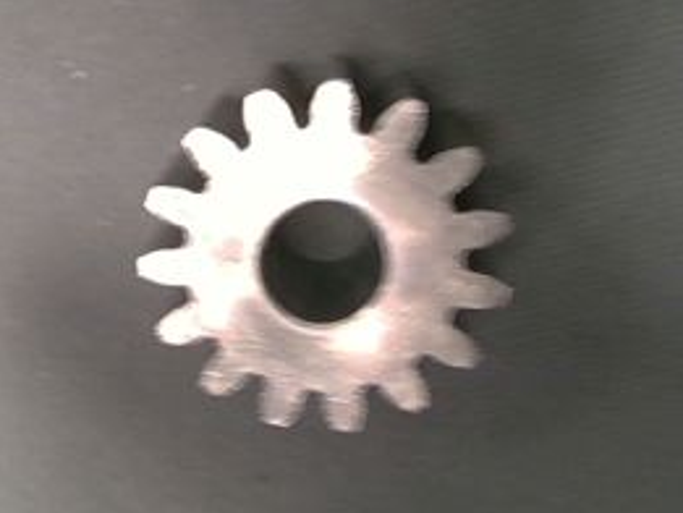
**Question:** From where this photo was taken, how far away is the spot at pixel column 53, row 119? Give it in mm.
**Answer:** 133 mm

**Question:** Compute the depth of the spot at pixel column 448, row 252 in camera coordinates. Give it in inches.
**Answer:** 4.6 in

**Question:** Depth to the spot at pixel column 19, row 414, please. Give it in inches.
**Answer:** 5.7 in

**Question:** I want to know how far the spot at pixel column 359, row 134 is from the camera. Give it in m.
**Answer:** 0.113 m

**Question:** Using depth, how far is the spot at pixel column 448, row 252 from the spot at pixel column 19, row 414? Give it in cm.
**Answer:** 7.0 cm

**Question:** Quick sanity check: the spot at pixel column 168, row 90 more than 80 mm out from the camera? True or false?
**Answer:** true

